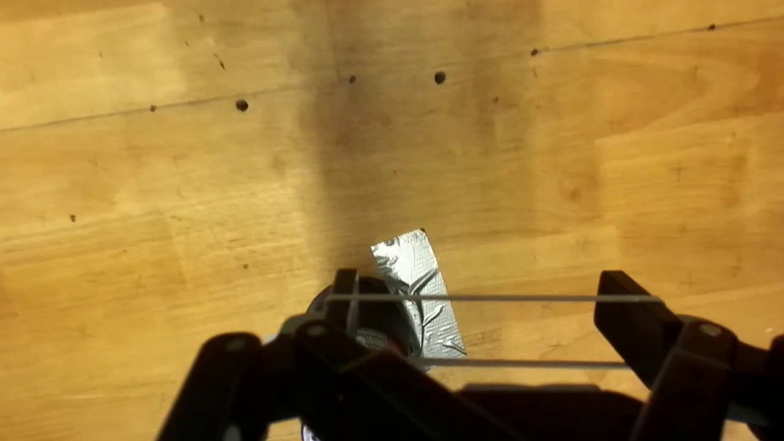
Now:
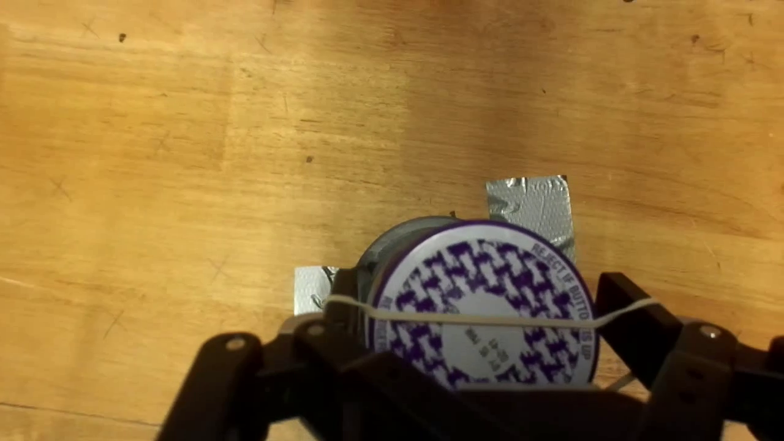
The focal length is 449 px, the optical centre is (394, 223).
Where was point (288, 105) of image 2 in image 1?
[215, 233]
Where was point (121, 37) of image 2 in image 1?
[72, 217]
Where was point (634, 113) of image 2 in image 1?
[462, 170]
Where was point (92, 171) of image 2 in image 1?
[101, 316]
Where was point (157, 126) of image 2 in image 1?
[130, 274]
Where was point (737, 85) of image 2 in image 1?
[531, 129]
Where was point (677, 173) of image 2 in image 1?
[499, 205]
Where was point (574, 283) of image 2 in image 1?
moved
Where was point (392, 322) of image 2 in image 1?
moved
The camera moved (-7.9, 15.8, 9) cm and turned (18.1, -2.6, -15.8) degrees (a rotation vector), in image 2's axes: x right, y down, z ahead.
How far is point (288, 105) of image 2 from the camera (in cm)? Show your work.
Same point in image 1: (215, 233)
Lens distortion: small
Corrected for the turn = (215, 233) rotated by (-18.1, 2.6, 15.8) degrees = (216, 328)
Shift in y = 328 - 105 = 223 px
Pixels from centre = 328 - 223 = 105 px
Depth = (focal length * move down - pixels from centre * move ahead) / shift = (449 * 15.8 - 105 * 9) / 223 = (7094.2 - 945) / 223 = 6149.2 / 223 = 27.6 cm
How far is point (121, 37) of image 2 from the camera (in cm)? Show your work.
Same point in image 1: (72, 217)
Lens distortion: small
Corrected for the turn = (72, 217) rotated by (-18.1, 2.6, 15.8) degrees = (91, 273)
Shift in y = 273 - 37 = 236 px
Pixels from centre = 273 - 223 = 50 px
Depth = (focal length * move down - pixels from centre * move ahead) / shift = (449 * 15.8 - 50 * 9) / 236 = (7094.2 - 450) / 236 = 6644.2 / 236 = 28.2 cm
